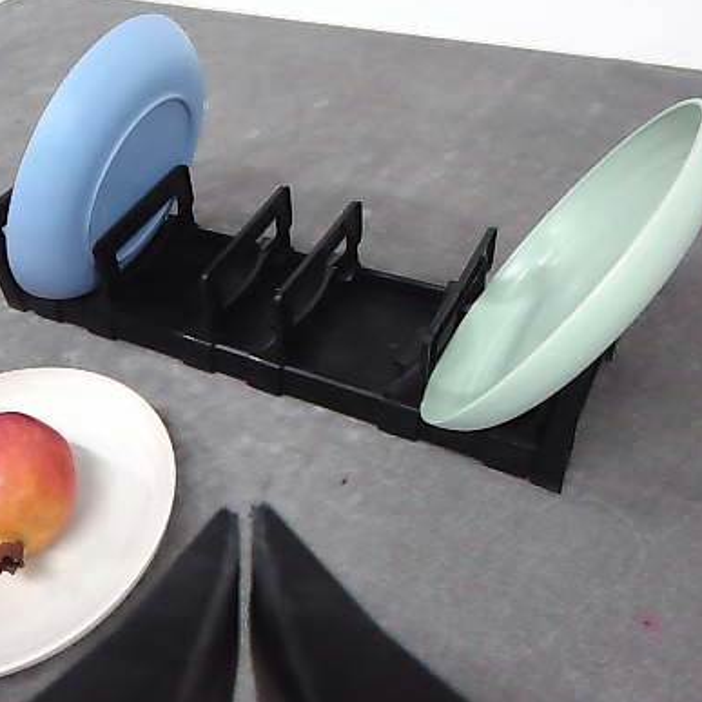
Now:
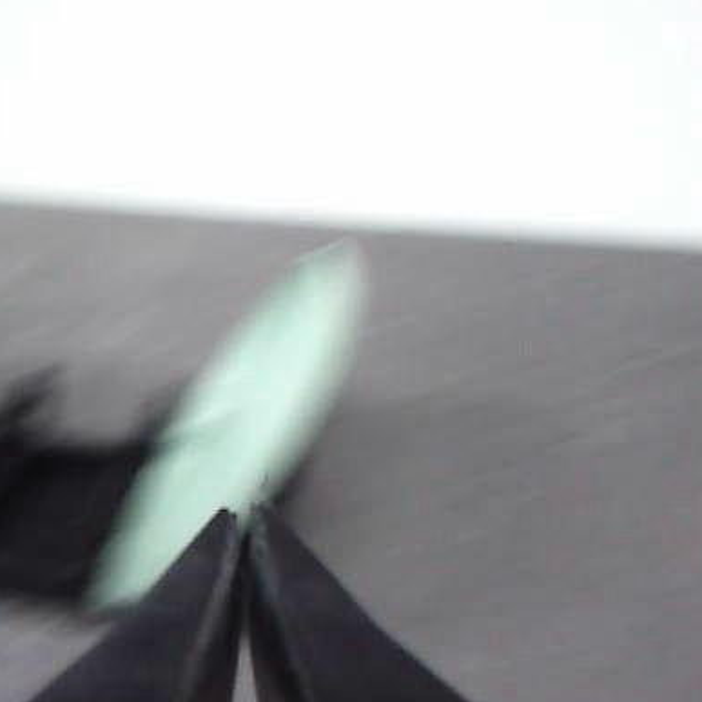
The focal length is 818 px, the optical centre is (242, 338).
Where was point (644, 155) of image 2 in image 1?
out of view
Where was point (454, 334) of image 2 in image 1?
out of view
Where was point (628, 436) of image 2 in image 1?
out of view
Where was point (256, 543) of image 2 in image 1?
on the gripper
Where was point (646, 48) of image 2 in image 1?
out of view
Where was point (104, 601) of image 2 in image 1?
[404, 425]
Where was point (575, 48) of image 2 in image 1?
out of view
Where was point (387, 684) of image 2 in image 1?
on the gripper
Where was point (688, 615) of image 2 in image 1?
out of view
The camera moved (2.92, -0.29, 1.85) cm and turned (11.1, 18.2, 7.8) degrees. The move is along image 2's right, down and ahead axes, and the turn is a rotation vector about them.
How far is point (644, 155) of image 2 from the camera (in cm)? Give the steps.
Match in image 1: out of view, so can't triangulate
Estimated depth ≈ 70.5 cm
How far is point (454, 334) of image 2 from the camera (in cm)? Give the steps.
Match in image 1: out of view, so can't triangulate
Estimated depth ≈ 65.0 cm
